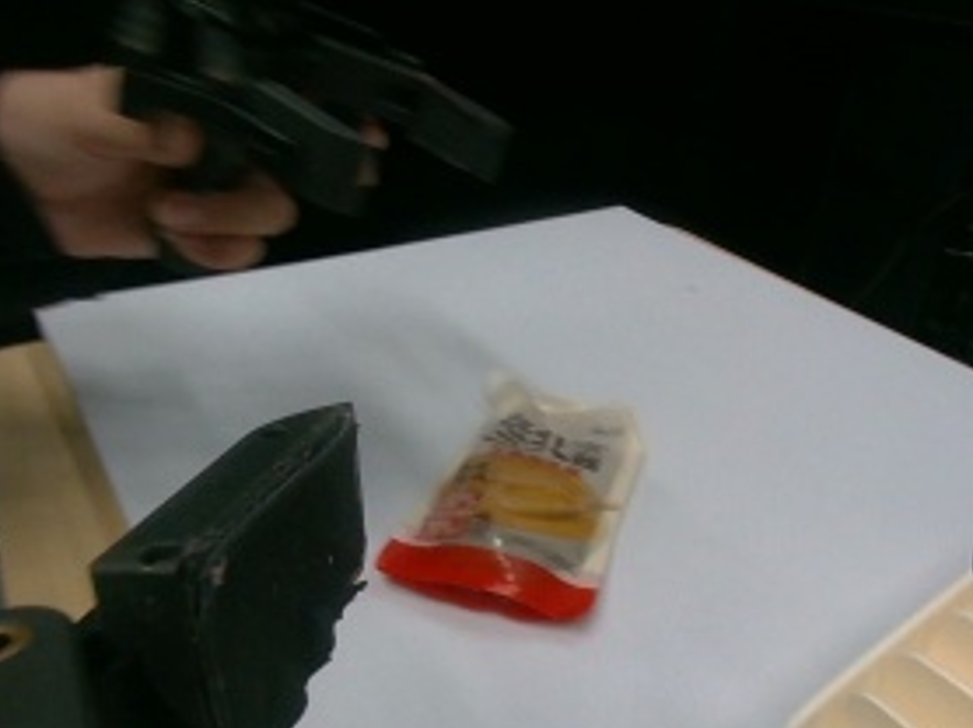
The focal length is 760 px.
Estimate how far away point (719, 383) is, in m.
0.486
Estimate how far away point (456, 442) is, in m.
0.410
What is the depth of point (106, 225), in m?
0.310
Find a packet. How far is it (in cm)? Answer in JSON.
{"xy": [509, 540], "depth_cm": 32.0}
